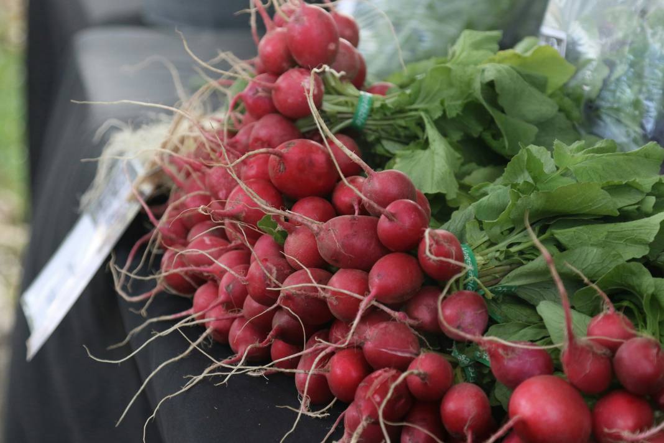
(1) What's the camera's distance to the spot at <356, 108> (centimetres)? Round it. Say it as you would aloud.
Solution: fifty-one centimetres
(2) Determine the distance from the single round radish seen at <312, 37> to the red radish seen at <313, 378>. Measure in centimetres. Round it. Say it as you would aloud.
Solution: eighteen centimetres
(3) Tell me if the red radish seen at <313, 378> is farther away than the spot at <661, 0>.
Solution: no
